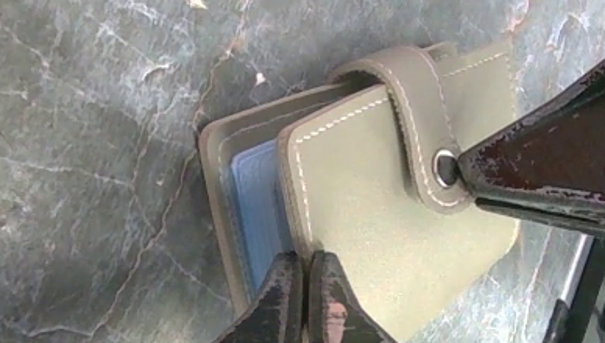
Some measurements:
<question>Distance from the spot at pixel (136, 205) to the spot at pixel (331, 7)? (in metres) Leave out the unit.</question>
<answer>0.076</answer>
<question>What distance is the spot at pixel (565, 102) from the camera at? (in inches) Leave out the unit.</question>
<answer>6.4</answer>
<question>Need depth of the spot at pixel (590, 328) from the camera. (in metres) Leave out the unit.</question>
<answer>0.308</answer>
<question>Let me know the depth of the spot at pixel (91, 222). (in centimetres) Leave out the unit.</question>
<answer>13.2</answer>
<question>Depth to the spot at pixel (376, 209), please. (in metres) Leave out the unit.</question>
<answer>0.158</answer>
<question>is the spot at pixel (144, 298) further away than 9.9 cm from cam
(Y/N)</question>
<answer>Y</answer>
